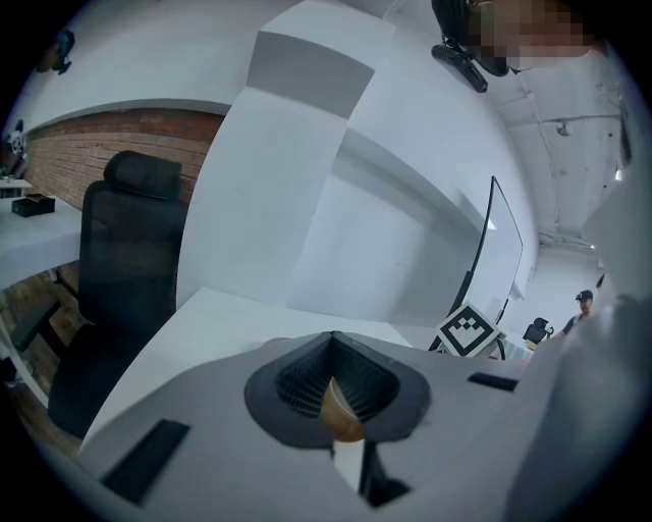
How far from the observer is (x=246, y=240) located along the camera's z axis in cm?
44.1

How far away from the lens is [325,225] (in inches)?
26.52

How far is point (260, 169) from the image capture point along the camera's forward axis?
1.338ft

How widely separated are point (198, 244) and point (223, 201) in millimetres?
160

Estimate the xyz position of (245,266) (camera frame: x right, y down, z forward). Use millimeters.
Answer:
(-262, 28, 455)

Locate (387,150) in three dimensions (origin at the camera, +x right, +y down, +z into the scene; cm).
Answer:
(23.7, -42.4, 51.0)

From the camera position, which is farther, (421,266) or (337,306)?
(421,266)

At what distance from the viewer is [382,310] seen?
34.10 inches

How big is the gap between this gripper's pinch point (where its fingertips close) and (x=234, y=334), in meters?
0.324

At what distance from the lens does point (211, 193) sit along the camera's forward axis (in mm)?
385

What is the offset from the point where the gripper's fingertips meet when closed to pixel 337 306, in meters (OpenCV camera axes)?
(0.046, 0.202, 0.672)

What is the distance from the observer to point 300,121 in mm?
397

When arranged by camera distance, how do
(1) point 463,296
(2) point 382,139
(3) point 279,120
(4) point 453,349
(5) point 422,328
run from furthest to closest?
(5) point 422,328, (1) point 463,296, (2) point 382,139, (3) point 279,120, (4) point 453,349

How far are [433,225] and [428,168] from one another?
0.382m

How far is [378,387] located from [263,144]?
1.885 ft

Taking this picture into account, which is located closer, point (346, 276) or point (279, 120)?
point (279, 120)

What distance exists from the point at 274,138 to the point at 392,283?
87.7cm

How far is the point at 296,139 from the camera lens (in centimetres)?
41.1

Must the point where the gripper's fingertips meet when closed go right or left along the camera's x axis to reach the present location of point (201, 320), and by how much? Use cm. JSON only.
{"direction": "left", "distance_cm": 30.9}

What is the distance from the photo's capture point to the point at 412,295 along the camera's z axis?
0.904 m

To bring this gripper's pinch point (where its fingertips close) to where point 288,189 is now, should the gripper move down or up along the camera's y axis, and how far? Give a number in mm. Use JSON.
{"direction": "up", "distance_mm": 265}

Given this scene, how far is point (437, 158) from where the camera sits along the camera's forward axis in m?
0.579

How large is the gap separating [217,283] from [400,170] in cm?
87.5

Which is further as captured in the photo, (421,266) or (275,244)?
(421,266)

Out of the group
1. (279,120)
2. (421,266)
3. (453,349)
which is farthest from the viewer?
(421,266)

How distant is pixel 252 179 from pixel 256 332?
43.3cm

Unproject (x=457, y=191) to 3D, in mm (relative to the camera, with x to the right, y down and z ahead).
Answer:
(712, -364, 649)
